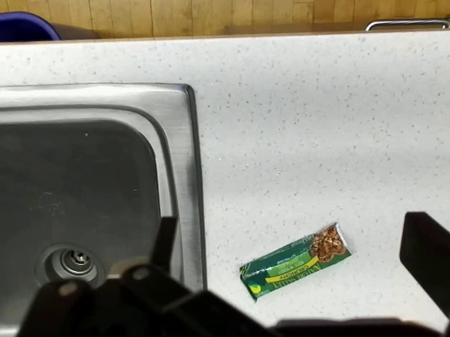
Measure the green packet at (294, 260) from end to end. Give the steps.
Actual size ≈ 13.0 cm
Edges: (244, 284), (343, 239)
Size in pixels = √((343 - 244)² + (284 - 239)²) = 109 px
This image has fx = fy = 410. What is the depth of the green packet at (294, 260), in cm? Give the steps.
Depth = focal length · actual size / size in pixels = 410 · 13.0 / 109 = 48.9 cm
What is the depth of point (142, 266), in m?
0.12
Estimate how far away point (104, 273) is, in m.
0.67
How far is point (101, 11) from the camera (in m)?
1.26
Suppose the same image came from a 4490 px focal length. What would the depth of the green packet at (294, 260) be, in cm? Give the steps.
Depth = focal length · actual size / size in pixels = 4490 · 13.0 / 109 = 535.5 cm
